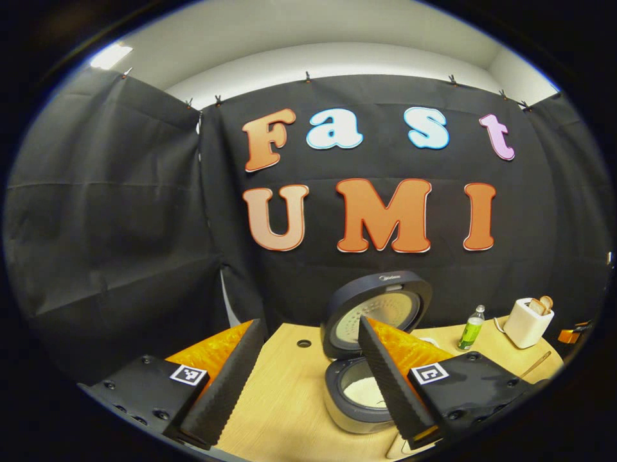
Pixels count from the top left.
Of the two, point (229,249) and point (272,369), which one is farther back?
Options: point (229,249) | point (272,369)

point (229,249)

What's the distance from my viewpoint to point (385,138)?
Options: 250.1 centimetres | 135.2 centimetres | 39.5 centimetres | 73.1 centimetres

73.1 centimetres

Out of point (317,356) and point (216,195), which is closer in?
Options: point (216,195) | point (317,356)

point (317,356)

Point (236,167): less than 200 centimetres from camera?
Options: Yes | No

Yes

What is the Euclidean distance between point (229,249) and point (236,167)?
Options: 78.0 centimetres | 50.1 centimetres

50.1 centimetres

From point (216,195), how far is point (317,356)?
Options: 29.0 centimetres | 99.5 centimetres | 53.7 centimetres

99.5 centimetres

